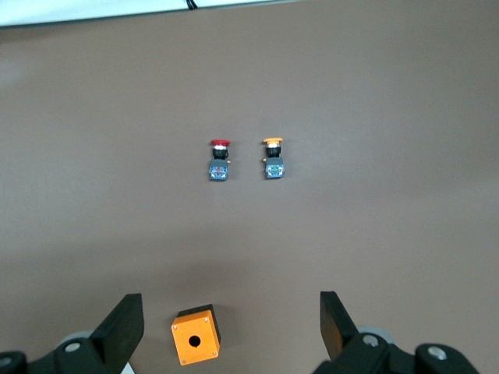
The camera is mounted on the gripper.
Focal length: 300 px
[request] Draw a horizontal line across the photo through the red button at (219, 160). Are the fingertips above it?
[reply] no
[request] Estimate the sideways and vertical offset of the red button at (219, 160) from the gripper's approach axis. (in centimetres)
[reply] left by 4.7 centimetres, up by 6.3 centimetres
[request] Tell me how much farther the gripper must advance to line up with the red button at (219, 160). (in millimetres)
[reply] 429 millimetres
